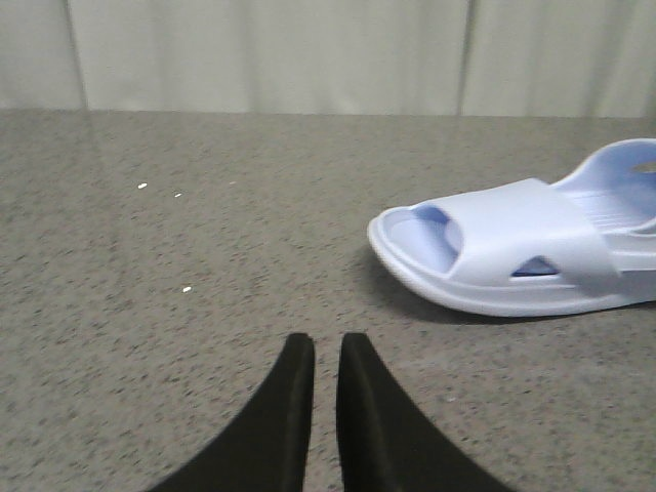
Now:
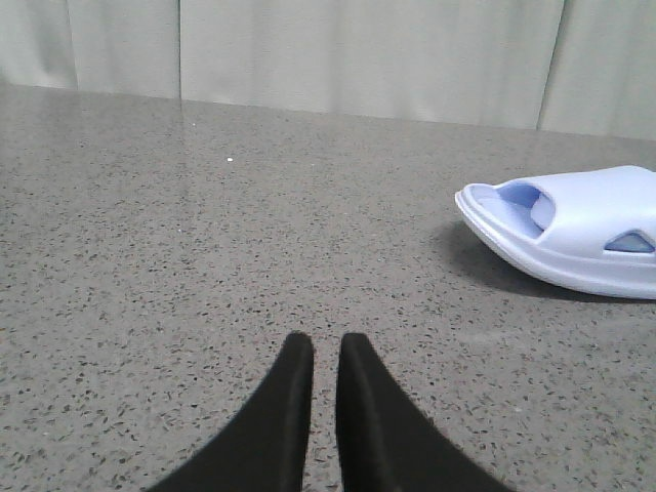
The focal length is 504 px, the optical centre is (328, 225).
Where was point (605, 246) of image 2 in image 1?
[513, 273]
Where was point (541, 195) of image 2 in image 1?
[451, 222]
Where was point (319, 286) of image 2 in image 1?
[239, 339]
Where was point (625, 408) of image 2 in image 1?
[532, 444]
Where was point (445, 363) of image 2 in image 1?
hidden
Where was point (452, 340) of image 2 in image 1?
hidden
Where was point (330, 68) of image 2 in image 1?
[245, 66]
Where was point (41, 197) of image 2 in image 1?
out of view
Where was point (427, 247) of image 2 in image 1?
[349, 276]
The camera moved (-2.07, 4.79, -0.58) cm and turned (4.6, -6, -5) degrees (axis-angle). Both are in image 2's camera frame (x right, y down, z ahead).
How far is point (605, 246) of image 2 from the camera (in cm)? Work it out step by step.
Same point in image 1: (513, 273)
Lens distortion: small
Without the rotation = (513, 273) rotated by (-4.6, 6, 5) degrees = (571, 337)
Disparity in y = 337 - 246 = 91 px
Pixels from centre = 337 - 225 = 112 px
Depth = (focal length · move down - pixels from centre · move ahead) / disparity = (504 · 4.79 - 112 · (-0.58)) / 91 = (2414.16 - (-64.96)) / 91 = 2479.12 / 91 = 27.2 cm
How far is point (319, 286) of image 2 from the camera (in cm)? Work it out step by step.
Same point in image 1: (239, 339)
Lens distortion: small
Without the rotation = (239, 339) rotated by (-4.6, 6, 5) degrees = (280, 374)
Disparity in y = 374 - 286 = 88 px
Pixels from centre = 374 - 225 = 149 px
Depth = (focal length · move down - pixels from centre · move ahead) / disparity = (504 · 4.79 - 149 · (-0.58)) / 88 = (2414.16 - (-86.42)) / 88 = 2500.58 / 88 = 28.4 cm
